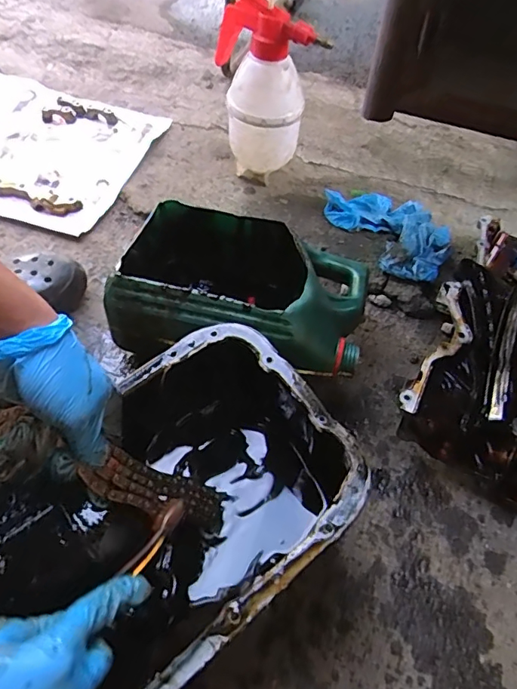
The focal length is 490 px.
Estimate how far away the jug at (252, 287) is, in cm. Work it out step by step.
Opposite edges: (106, 280), (366, 297)
Real size: about 31.3 cm
Apparent size = sqrt((366 - 106)^2 + (297 - 280)^2) = 261 px
Distance from the camera = focal length * real size / apparent size = 490 * 31.3 / 261 = 58.8 cm
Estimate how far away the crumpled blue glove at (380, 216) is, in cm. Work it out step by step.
Opposite edges: (324, 216), (451, 243)
Real size: about 19.9 cm
Apparent size = sqrt((451 - 324)^2 + (243 - 216)^2) = 130 px
Distance from the camera = focal length * real size / apparent size = 490 * 19.9 / 130 = 75.0 cm
